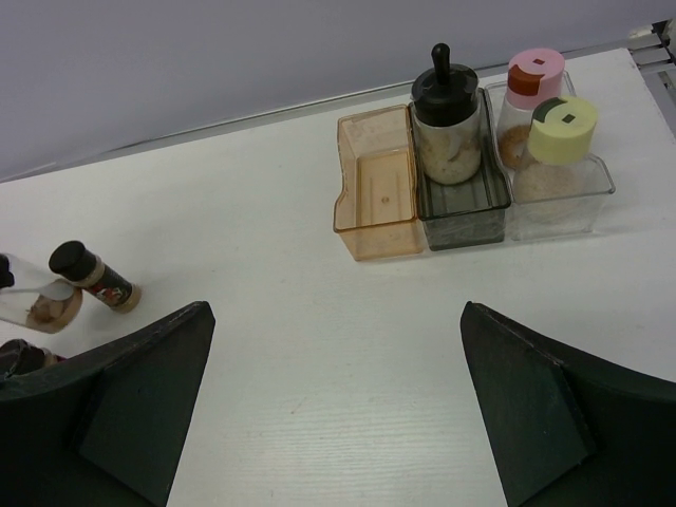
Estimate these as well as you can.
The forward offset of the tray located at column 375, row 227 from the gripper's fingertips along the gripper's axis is 18.8 centimetres.
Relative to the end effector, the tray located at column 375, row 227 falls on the right.
